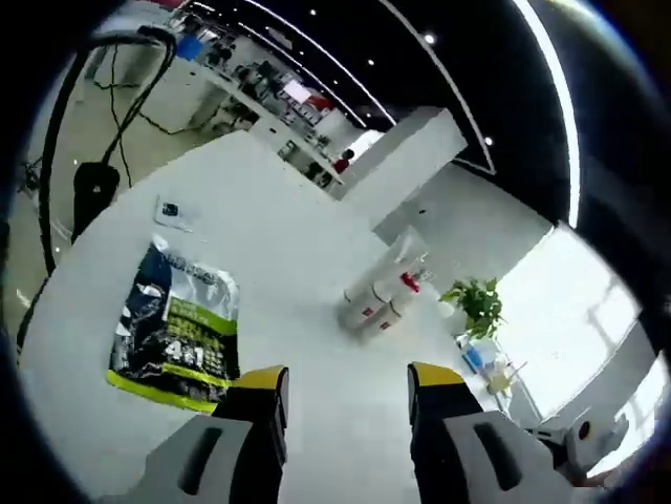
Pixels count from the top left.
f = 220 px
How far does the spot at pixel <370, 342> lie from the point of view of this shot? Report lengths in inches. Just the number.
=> 15.0
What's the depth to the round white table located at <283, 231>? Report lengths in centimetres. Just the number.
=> 43.0
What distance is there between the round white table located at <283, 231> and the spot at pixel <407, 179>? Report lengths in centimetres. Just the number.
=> 265.7
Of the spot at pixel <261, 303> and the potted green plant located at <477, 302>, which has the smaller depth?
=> spot at pixel <261, 303>
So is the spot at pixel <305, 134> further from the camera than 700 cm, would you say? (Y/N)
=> N
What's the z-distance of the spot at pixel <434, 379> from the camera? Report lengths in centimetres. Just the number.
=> 8.6
